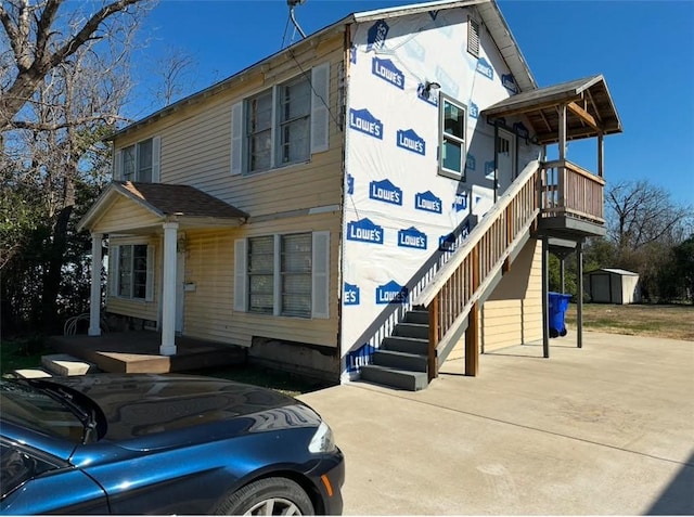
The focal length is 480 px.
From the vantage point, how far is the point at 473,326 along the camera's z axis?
24.1ft

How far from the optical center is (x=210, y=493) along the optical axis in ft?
7.03

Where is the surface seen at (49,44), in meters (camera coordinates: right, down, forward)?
(-7.10, -5.10, 11.54)

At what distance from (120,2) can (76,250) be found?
277 inches

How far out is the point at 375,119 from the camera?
7734 mm

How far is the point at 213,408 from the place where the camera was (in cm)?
262

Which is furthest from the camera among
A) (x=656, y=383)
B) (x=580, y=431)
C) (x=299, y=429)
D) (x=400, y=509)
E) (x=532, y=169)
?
(x=532, y=169)

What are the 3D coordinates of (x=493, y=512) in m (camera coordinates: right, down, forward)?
(1.00, 1.72, 3.28)

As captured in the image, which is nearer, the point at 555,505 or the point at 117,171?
the point at 555,505

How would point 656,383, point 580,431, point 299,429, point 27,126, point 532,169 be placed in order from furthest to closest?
point 27,126
point 532,169
point 656,383
point 580,431
point 299,429

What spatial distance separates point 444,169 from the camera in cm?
907

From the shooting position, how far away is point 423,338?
7633 millimetres

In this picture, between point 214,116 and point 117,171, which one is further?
point 117,171

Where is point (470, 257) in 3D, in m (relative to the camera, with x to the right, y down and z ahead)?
(1.91, -0.02, 7.52)

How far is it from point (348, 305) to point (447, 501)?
4.00 meters

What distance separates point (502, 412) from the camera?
562cm

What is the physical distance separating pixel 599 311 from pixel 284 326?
19.5 metres

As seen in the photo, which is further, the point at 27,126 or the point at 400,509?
the point at 27,126

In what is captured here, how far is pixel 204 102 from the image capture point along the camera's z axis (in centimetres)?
1026

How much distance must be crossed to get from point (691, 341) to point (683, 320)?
23.7 feet

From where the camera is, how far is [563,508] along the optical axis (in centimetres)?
332

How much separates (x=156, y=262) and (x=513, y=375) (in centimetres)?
820

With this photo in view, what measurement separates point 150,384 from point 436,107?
7514 millimetres
